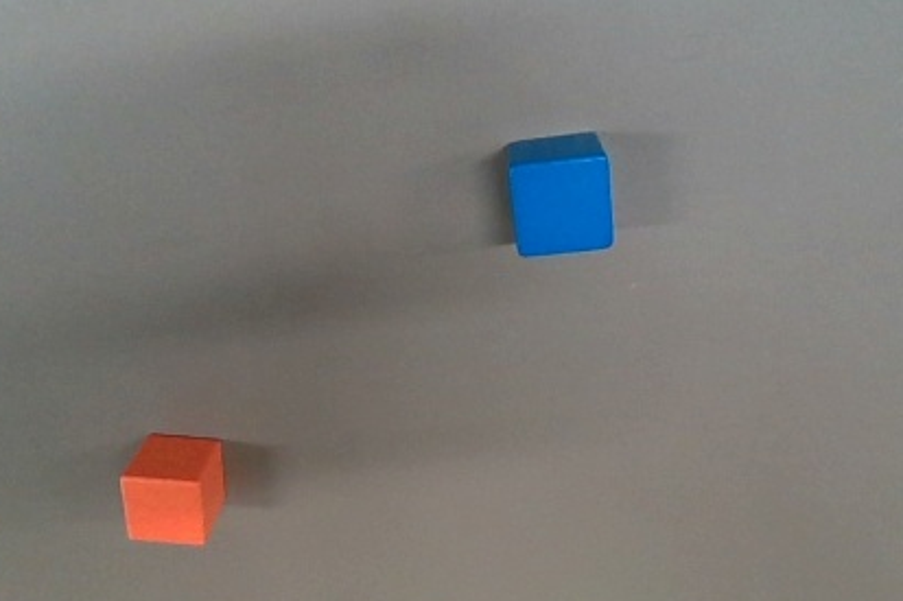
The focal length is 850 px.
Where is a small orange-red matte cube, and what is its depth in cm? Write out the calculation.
Position in the image: (173, 484)
Edge pixels: (168, 543), (176, 436)
Size in the image = sqrt((176 - 168)^2 + (543 - 436)^2) = 107 px
Real size: about 6.8 cm
Depth = focal length * real size / size in the image = 850 * 6.8 / 107 = 54.0 cm
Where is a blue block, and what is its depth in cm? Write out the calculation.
Position in the image: (560, 173)
Edge pixels: (556, 138), (568, 251)
Size in the image = sqrt((568 - 556)^2 + (251 - 138)^2) = 114 px
Real size: about 6.0 cm
Depth = focal length * real size / size in the image = 850 * 6.0 / 114 = 44.7 cm
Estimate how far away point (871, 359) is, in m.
0.51
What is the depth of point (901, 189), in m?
0.46
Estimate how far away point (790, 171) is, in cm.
46.1
